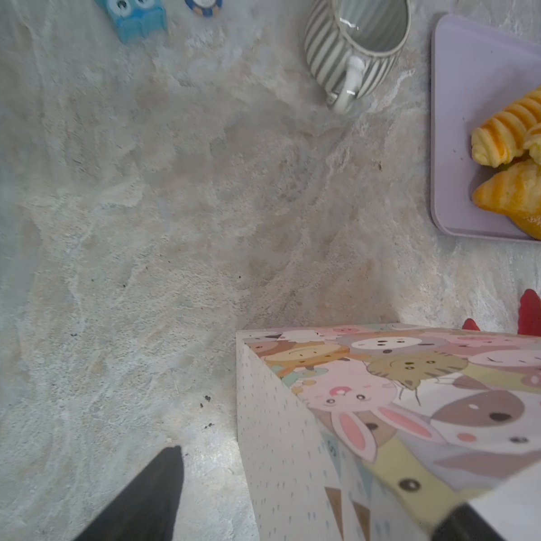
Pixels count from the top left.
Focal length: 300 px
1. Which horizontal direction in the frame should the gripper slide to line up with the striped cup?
Right
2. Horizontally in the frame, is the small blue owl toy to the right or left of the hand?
Left
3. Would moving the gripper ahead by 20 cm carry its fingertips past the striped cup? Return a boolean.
False
